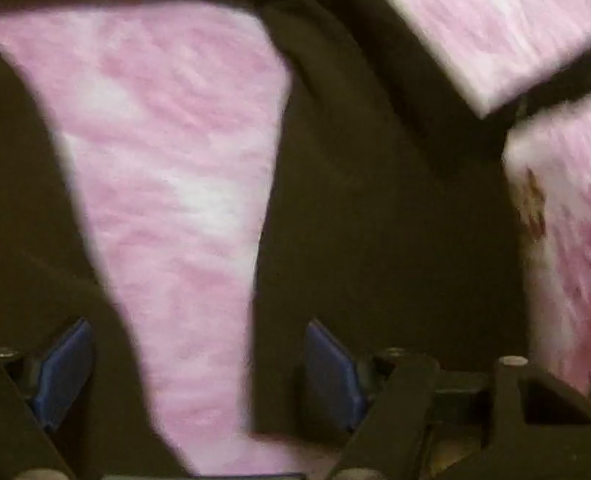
sensor-to-sleeve at pixel x=366, y=184 distance ... 0.23 m.
which farther the point at x=9, y=57 or the point at x=534, y=276 ... The point at x=534, y=276.
3D distance between the sleeve at pixel x=366, y=184 and the point at x=9, y=57 ... 0.17 m.
the point at x=201, y=380 depth value ... 0.18 m.
range to the point at x=10, y=60 ... 0.18 m.
the point at x=207, y=257 distance from viewpoint ... 0.21 m.
Distance (the point at x=207, y=257, the point at x=10, y=60) ... 0.11 m.
the point at x=36, y=70 depth ... 0.21 m.
